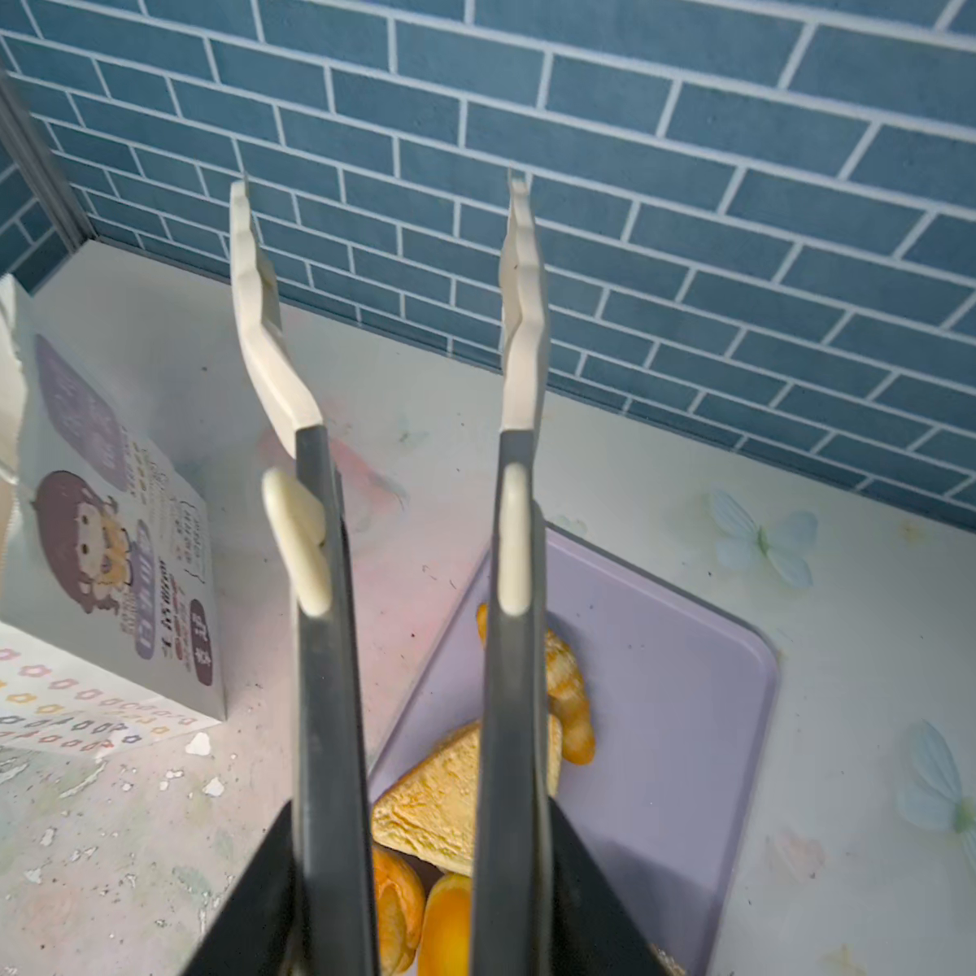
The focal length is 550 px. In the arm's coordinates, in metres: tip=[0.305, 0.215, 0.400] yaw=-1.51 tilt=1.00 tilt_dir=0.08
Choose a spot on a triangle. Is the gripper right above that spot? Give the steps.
Triangle: pixel (449, 811)
Spot straight below the gripper: (419, 850)
Error right in the picture ≈ 0.020 m
Error up in the picture ≈ 0.022 m
Picture right, in the arm's axes = (cos(yaw), sin(yaw)) = (cos(-1.51), sin(-1.51)) = (0.061, -0.998)
Picture up, in the arm's axes = (-sin(yaw), cos(yaw)) = (0.998, 0.061)
Move = error right × picture right + error up × picture up = 0.020 × (0.061, -0.998) + 0.022 × (0.998, 0.061) = (0.023, -0.019) m
Target = tip + move = (0.305, 0.215) + (0.023, -0.019) = (0.328, 0.196) m
Length of the move = √(0.023² + (-0.019)²) = 0.030 m
Lined up (within 0.02 m)? 0.030 ≥ 0.02, so no
